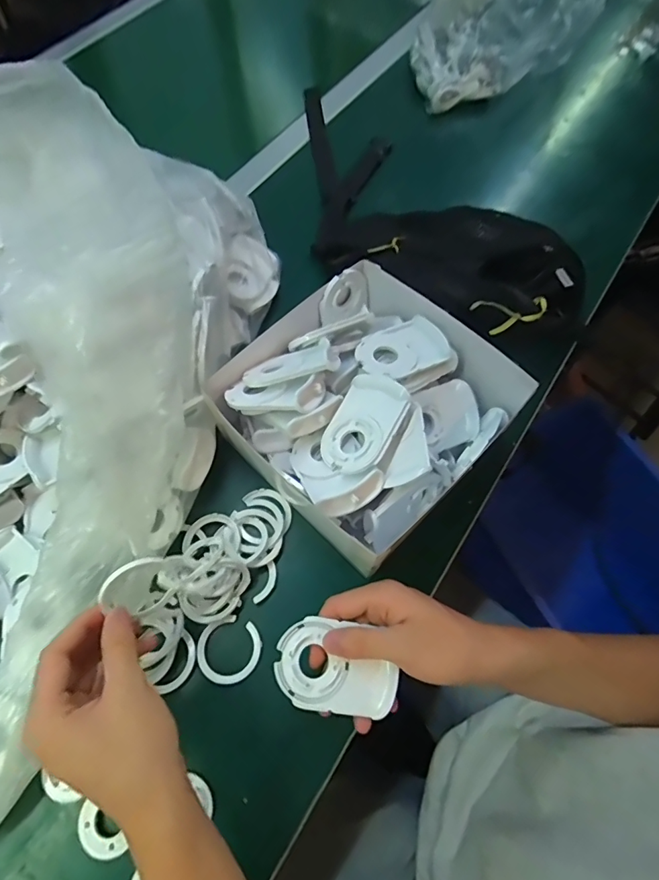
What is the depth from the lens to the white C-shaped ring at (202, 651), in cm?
38.0
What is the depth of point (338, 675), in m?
0.312
